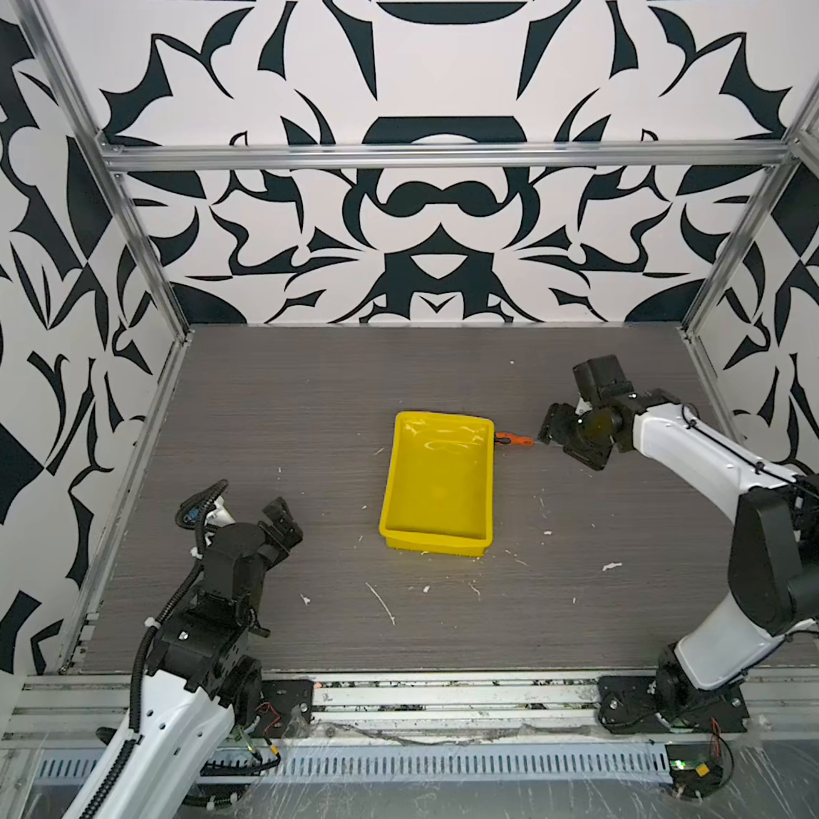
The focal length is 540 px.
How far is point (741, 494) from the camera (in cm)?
48.6
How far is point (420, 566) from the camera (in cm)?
89.3
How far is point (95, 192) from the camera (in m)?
0.979
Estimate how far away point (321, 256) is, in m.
1.125
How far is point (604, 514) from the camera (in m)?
0.947
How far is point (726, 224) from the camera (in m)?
1.078
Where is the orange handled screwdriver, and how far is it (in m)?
(502, 438), 1.015 m
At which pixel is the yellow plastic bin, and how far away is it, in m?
(438, 485), 0.988 m
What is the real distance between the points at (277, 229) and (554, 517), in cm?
76.8
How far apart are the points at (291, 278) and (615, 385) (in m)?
0.740
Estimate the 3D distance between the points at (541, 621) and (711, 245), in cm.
82.6
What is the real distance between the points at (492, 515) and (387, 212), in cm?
61.1
